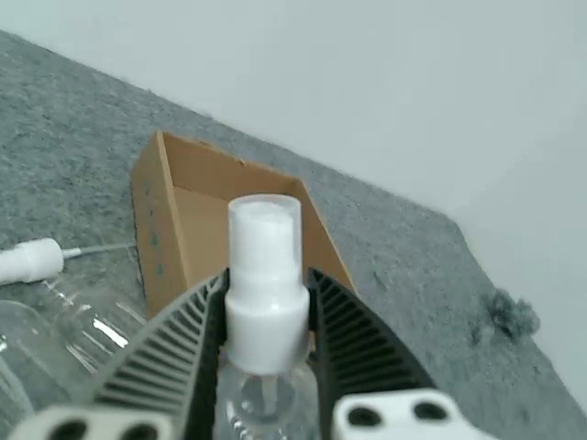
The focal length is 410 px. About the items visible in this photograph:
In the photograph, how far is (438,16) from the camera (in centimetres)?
51.6

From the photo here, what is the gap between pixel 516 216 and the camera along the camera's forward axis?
0.770 m

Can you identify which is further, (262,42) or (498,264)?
(498,264)

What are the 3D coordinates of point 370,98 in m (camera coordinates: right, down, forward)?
(0.108, -0.177, 0.585)

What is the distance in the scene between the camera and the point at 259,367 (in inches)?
4.71

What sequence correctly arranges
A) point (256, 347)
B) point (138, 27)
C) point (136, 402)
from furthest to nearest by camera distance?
point (138, 27), point (256, 347), point (136, 402)

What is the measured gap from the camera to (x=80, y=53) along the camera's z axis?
1.523ft

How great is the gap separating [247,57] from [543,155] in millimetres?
559

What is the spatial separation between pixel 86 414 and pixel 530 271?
79.9 centimetres

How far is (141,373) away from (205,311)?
0.074 ft

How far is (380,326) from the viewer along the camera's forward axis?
0.098 m

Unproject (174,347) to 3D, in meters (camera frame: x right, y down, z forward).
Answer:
(-0.026, 0.027, 0.091)

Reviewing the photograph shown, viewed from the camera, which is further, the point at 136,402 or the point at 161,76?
the point at 161,76

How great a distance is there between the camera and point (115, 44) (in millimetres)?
463

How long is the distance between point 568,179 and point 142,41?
693 mm

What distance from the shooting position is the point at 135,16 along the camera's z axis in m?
0.445

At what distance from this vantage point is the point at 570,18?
1.835ft

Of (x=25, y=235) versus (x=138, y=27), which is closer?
(x=25, y=235)

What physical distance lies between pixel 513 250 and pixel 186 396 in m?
0.799

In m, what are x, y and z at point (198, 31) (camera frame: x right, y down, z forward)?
(-0.107, -0.217, 0.469)

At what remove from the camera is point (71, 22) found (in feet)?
1.430

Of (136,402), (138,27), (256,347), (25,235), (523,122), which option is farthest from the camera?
(523,122)

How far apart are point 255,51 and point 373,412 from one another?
1.610ft
